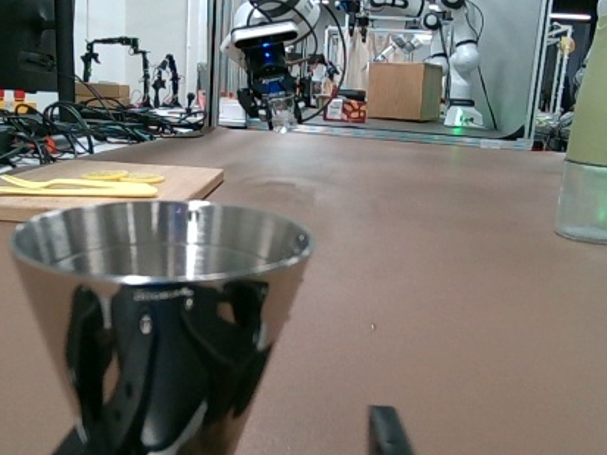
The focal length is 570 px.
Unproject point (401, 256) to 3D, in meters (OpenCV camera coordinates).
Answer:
(0.088, 0.025, 0.518)

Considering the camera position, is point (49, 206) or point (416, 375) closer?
point (416, 375)

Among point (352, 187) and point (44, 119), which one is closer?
point (352, 187)

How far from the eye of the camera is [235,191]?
75.8 cm

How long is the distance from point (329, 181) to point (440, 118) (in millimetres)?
2788

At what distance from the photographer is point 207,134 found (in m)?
1.627

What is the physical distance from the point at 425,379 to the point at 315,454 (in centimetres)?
8.9

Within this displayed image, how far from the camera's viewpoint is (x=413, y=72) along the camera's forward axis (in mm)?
3381

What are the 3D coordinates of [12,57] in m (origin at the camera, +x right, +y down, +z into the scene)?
(-0.652, -0.380, 1.231)

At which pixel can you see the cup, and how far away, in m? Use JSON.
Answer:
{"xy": [162, 294], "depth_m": 0.069}

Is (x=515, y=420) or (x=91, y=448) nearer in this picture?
(x=91, y=448)

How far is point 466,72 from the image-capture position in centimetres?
298.6

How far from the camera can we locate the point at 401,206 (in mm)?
749

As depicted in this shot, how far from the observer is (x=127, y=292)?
0.068 metres

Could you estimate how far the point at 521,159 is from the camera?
147.2cm

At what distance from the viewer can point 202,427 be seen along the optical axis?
0.267 feet

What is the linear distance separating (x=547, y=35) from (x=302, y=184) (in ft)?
6.376

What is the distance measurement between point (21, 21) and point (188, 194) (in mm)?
900
